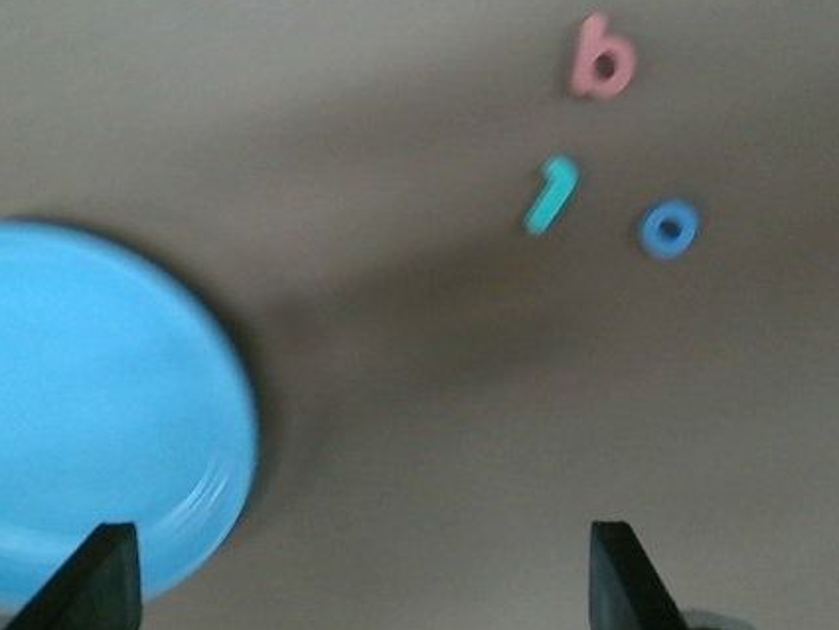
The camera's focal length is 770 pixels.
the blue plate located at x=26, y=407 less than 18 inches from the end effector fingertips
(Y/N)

Y

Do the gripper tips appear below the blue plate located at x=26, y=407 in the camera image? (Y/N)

Y

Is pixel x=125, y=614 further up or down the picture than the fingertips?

down

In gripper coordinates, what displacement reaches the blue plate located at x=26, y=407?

6.8 inches to the left / 1.1 inches down / 7.5 inches forward

